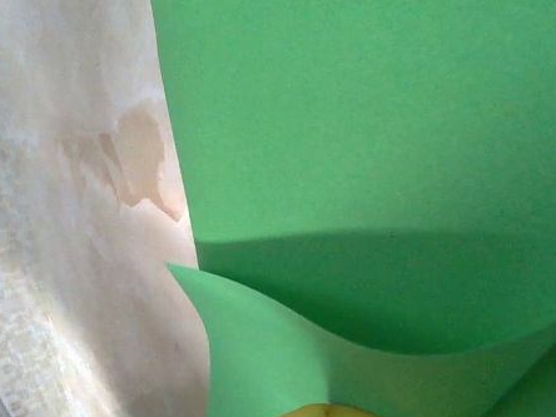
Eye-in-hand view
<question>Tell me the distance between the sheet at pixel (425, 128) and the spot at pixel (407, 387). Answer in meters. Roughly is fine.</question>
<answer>0.04 m</answer>
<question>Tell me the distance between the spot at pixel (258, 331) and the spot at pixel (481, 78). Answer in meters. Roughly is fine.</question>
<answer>0.07 m</answer>
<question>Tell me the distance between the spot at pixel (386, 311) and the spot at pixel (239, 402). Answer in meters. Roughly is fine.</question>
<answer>0.06 m</answer>
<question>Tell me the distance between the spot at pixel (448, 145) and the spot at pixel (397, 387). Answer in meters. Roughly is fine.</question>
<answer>0.04 m</answer>
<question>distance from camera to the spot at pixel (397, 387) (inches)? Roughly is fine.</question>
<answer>3 in</answer>
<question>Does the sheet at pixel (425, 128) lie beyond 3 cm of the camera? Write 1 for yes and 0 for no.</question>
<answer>1</answer>
